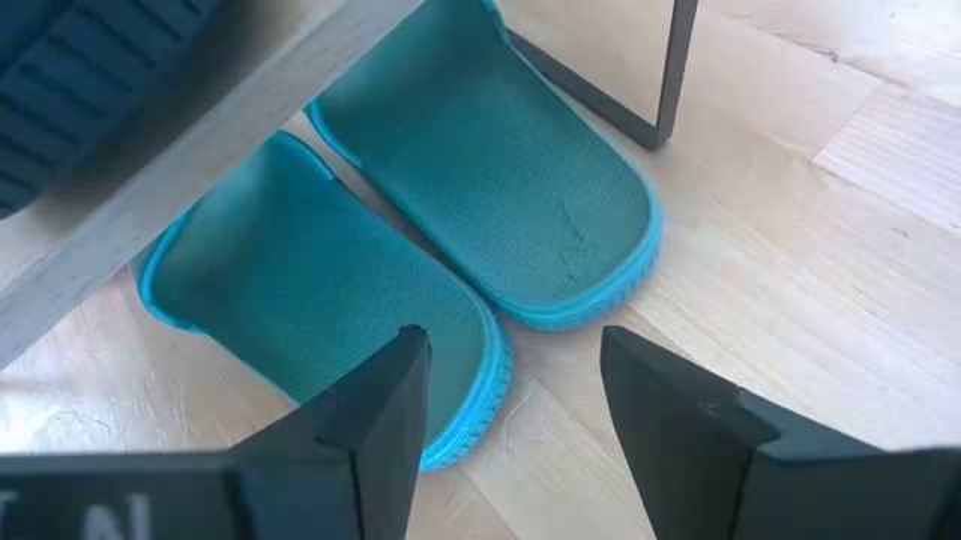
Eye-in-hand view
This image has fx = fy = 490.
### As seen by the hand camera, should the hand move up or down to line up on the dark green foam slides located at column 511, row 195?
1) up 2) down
1

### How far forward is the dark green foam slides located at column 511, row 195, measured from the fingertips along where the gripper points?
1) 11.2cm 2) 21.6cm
1

